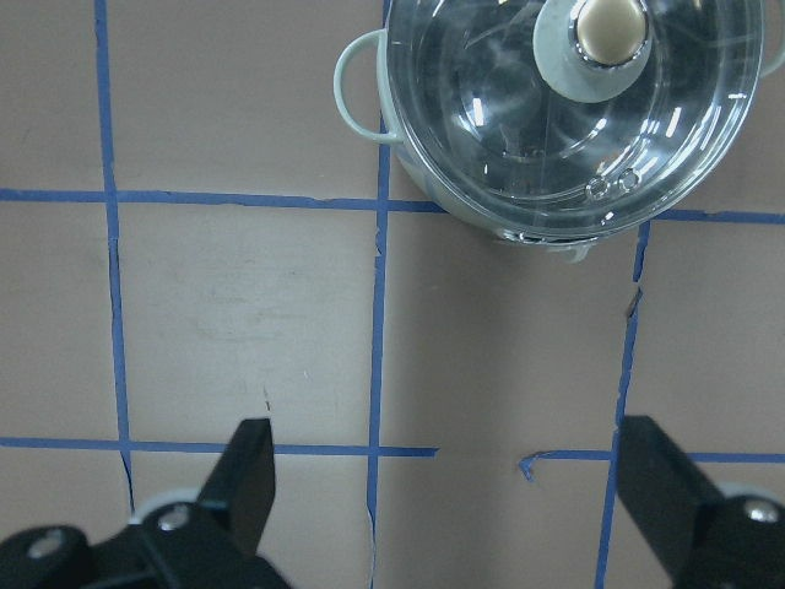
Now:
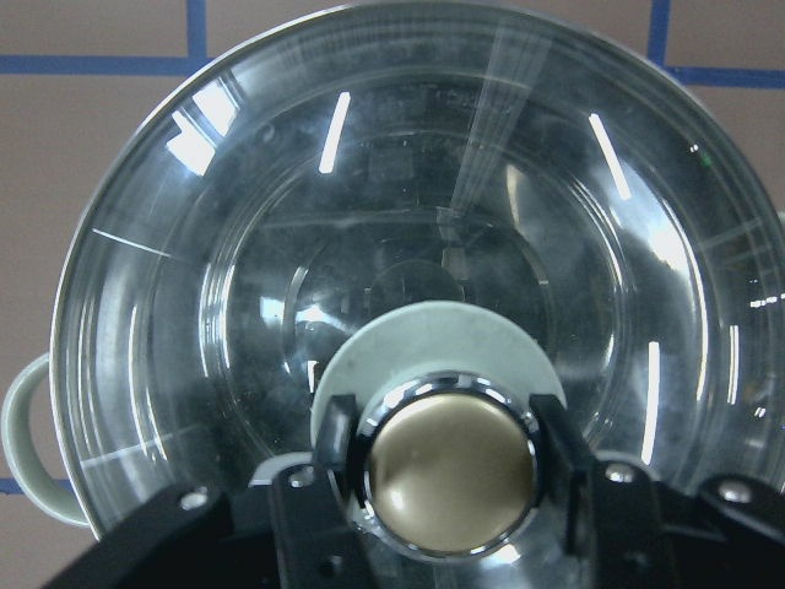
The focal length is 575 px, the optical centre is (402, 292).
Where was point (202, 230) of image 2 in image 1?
out of view
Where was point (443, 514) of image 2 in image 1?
[611, 42]
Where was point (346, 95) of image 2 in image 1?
out of view
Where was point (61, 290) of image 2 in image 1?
out of view
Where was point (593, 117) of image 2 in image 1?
out of view
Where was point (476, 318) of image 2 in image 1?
out of view
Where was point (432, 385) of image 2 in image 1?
out of view
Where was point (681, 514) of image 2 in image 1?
on the gripper
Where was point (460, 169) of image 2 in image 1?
out of view
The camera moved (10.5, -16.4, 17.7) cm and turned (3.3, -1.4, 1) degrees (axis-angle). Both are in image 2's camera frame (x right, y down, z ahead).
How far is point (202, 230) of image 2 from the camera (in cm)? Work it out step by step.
In image 1: out of view, so can't triangulate
Depth by eye: about 20.6 cm
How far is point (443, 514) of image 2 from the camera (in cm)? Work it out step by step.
In image 1: (611, 42)
Lens distortion: small
Without the rotation = (611, 42) rotated by (-3.3, 1.4, -1) degrees = (618, 75)
Parallax in y = 75 - 514 = -439 px
Pixels from centre = 75 - 292 = -217 px
Depth = (focal length * move down - pixels from centre * move ahead) / parallax = (575 * (-16.4) - (-217) * 17.7) / (-439) = (-9430 - (-3840.9)) / (-439) = -5589.1 / (-439) = 12.7 cm
